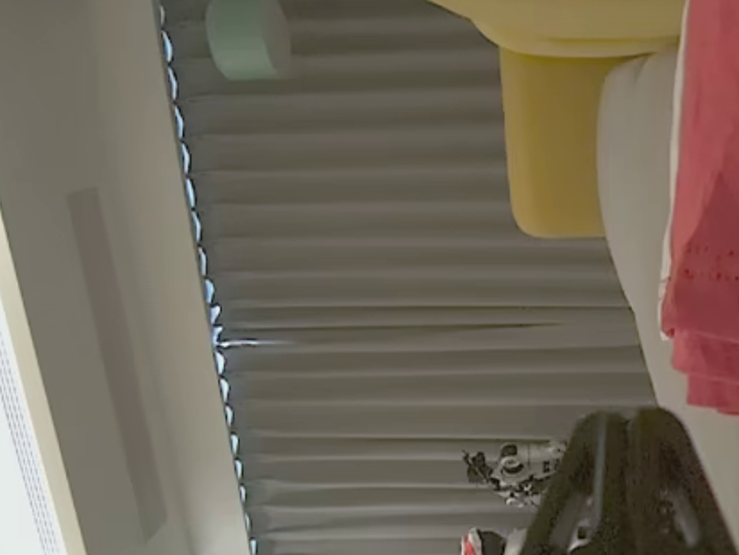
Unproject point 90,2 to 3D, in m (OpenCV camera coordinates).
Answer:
(-1.041, -1.060, 3.986)

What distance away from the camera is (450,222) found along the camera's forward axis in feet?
12.88

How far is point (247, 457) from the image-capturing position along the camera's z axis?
14.337 feet

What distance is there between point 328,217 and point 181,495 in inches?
58.59

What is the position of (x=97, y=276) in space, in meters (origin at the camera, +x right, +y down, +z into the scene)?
(-1.040, 0.012, 3.960)

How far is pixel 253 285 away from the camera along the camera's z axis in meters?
4.16

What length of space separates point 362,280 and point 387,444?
2.571 ft

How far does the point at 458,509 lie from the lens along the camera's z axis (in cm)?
419.0

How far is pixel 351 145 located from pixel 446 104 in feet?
1.43

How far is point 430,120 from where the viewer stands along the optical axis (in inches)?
151.54

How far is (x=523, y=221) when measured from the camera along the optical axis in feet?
10.12

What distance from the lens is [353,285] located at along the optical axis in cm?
406.7

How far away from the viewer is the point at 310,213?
4039mm

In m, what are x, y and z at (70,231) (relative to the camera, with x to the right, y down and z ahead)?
(-1.090, -0.157, 3.816)

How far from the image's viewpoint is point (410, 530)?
4269 millimetres

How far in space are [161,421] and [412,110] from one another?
1.80 meters
